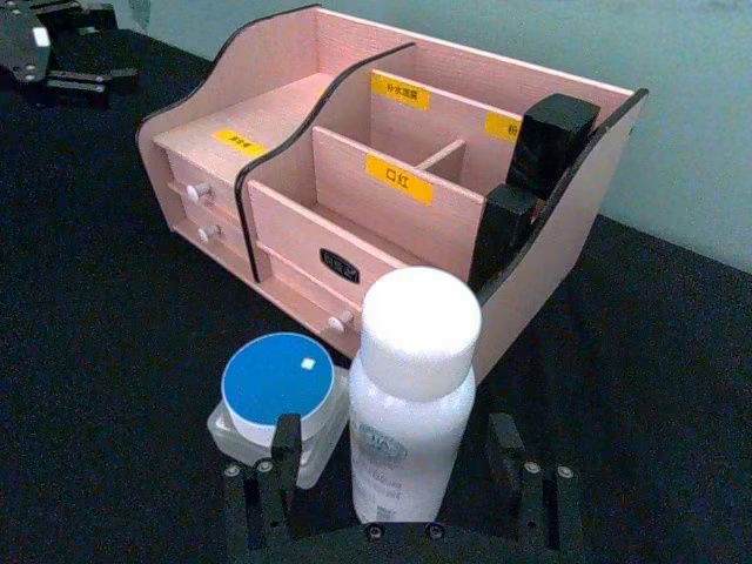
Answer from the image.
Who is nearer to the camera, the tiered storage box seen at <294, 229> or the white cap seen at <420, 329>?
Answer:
the white cap
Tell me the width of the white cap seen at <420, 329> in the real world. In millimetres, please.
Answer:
33 mm
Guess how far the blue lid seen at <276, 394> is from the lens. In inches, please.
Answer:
8.6 in
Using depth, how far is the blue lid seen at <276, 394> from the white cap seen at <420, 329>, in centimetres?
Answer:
11.3 cm
